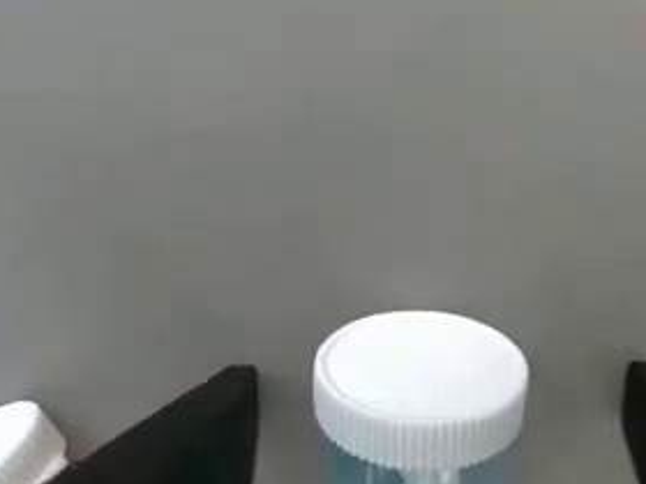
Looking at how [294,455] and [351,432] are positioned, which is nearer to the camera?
[351,432]

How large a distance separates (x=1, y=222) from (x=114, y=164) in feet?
0.059

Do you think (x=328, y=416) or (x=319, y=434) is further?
(x=319, y=434)

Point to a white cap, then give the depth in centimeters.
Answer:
(421, 386), 8.6 centimeters

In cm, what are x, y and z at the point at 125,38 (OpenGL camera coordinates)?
(-2.3, 2.4, -9.0)

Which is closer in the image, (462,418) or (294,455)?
(462,418)

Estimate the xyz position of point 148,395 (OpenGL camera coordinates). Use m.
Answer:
(-0.025, -0.022, -0.109)

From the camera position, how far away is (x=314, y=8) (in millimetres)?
86

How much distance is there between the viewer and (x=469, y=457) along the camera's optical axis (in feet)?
0.269

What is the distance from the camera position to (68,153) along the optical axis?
9.6cm

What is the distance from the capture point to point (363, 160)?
0.092 m

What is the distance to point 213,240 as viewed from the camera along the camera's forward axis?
0.098 meters

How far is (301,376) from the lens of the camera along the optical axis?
0.105 metres

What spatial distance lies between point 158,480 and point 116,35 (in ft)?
0.167

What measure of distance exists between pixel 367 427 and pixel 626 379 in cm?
4.2

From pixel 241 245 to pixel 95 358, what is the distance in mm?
28

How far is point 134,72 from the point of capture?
0.301 feet

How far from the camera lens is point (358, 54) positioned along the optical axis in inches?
3.44
